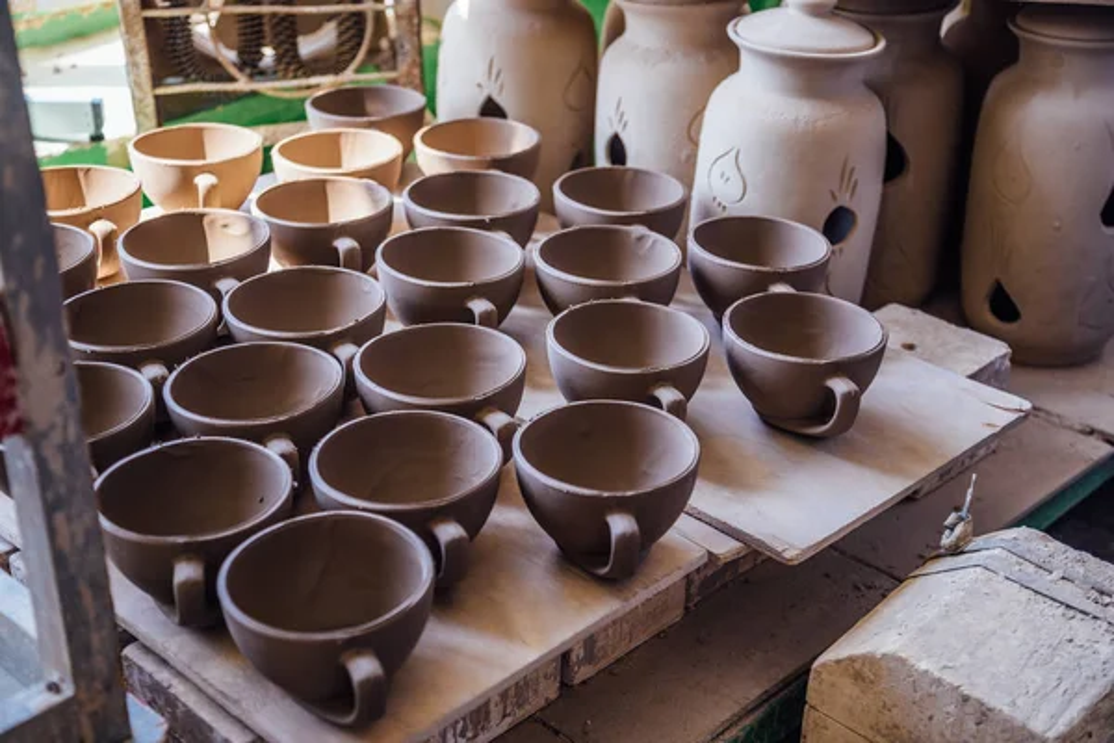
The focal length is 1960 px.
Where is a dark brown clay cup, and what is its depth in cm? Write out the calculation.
Position in the image: (329, 608)
Endpoints: (240, 547), (405, 660)
Size in the image = sqrt((405 - 240)^2 + (660 - 547)^2) = 200 px
Actual size ≈ 9.8 cm
Depth = focal length * actual size / size in the image = 1960 * 9.8 / 200 = 96.0 cm
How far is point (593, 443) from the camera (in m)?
1.087
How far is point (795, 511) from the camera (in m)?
1.092
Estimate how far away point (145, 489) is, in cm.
102.6
